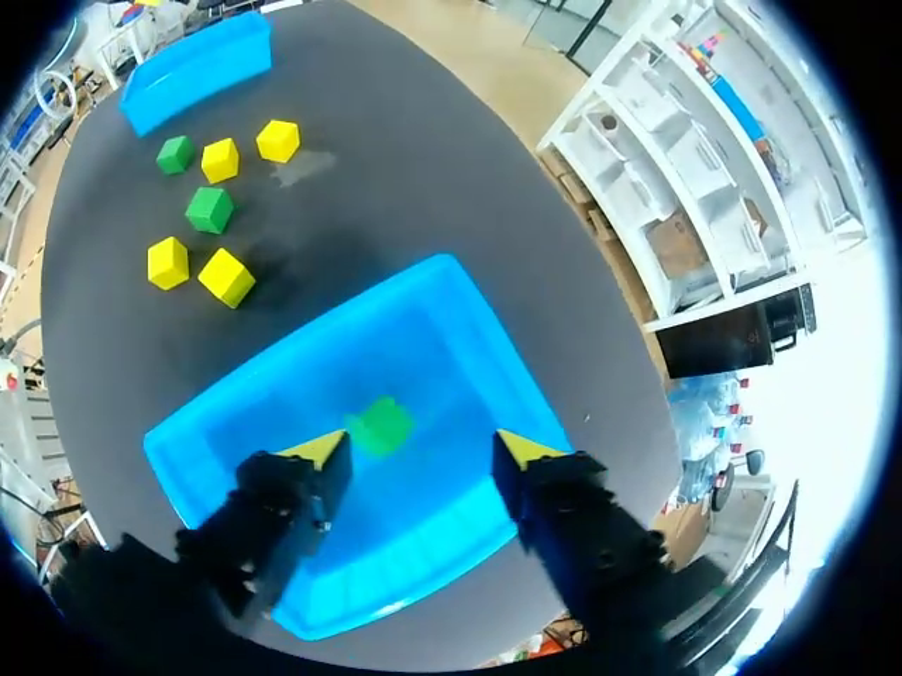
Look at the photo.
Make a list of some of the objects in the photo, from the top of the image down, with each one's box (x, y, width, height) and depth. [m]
1. yellow cube: [257, 120, 43, 43]; 0.204 m
2. yellow cube: [202, 138, 38, 45]; 0.187 m
3. cardboard box: [538, 146, 34, 31]; 1.256 m
4. white storage bin: [603, 162, 75, 66]; 0.977 m
5. cardboard box: [560, 173, 35, 33]; 1.230 m
6. green cube: [186, 187, 48, 47]; 0.180 m
7. cardboard box: [586, 208, 31, 34]; 1.231 m
8. yellow cube: [199, 248, 56, 60]; 0.173 m
9. blue plastic bin: [145, 255, 426, 384]; 0.193 m
10. green cube: [345, 397, 69, 61]; 0.204 m

